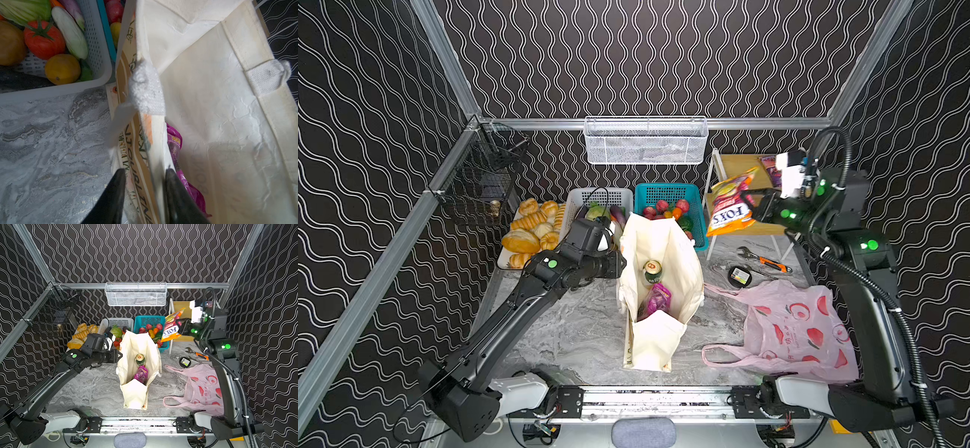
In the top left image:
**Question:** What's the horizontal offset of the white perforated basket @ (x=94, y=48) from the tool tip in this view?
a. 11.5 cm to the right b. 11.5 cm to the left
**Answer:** b.

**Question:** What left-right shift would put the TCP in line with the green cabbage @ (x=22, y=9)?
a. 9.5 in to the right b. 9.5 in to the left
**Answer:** b.

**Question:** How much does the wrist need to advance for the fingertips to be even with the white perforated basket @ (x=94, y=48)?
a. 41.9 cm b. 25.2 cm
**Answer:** b.

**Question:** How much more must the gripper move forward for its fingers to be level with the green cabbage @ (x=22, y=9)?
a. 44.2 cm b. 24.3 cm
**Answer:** b.

